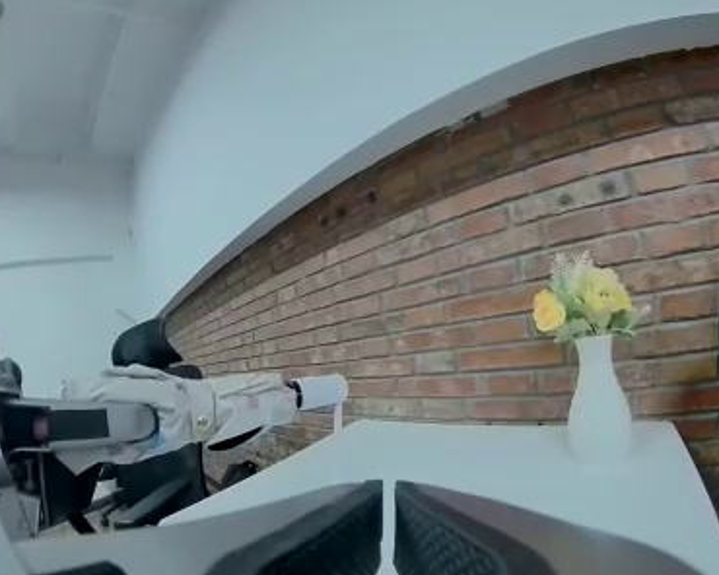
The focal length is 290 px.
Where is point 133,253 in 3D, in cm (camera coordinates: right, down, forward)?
(-220.0, -39.8, 255.7)

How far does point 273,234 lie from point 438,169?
69.7 cm

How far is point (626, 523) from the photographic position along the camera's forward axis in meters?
0.187

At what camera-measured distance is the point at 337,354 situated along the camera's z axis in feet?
3.019

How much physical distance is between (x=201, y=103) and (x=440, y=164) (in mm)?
1327

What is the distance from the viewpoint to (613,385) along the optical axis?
32.8 cm

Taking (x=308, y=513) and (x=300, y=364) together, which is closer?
(x=308, y=513)

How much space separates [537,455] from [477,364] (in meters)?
0.247

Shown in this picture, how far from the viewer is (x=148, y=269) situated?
2.082 metres

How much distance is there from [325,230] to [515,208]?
22.46 inches

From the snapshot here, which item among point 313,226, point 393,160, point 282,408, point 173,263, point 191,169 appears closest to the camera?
point 282,408

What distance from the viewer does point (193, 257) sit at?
1369mm

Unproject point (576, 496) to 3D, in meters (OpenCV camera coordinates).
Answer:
(0.294, 0.275, 0.271)

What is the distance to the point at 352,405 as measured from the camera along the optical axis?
0.881 meters

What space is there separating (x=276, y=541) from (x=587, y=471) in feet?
1.616

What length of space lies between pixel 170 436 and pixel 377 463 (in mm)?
473

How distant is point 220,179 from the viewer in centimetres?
113.5

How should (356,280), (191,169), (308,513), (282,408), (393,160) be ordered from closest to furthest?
(308,513), (282,408), (393,160), (356,280), (191,169)

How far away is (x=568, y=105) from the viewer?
0.482 m

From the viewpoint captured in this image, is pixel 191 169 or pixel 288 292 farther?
pixel 191 169

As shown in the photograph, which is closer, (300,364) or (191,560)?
(191,560)

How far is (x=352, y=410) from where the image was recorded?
0.882m

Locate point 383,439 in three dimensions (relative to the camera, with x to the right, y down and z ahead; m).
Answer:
(0.056, 0.374, 0.656)
